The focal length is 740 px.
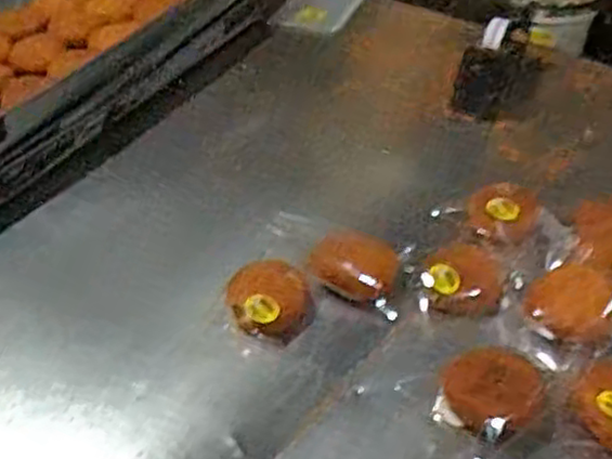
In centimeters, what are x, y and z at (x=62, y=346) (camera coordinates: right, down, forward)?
(-28.6, 13.8, 83.1)

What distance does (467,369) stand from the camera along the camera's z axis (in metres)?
0.766

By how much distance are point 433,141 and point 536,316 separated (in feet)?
2.036

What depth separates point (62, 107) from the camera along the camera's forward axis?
1.033m

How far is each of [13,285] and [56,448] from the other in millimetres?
264

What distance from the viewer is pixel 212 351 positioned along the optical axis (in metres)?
0.834

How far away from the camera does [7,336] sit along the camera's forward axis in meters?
0.821

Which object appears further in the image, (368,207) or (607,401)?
(368,207)

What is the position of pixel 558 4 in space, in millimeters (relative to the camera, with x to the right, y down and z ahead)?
(767, -687, 2434)

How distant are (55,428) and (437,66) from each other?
0.942m

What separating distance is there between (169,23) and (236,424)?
0.725 m

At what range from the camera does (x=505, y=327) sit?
34.43 inches

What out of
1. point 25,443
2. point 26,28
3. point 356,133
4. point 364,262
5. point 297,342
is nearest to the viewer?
point 25,443

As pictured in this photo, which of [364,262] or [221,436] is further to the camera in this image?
[364,262]

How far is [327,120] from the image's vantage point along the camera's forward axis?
1407 millimetres

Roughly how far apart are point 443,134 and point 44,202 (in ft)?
2.348

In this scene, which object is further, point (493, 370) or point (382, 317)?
point (382, 317)

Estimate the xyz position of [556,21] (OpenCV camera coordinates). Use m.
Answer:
(0.771, -0.646, 2.463)

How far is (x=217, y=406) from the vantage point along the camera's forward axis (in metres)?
0.776

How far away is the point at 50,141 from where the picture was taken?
1.030 meters

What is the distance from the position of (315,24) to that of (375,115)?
0.730 feet

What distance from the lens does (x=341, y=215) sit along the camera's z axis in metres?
1.440

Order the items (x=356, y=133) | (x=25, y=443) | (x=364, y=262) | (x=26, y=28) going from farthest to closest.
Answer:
(x=356, y=133) > (x=26, y=28) > (x=364, y=262) > (x=25, y=443)
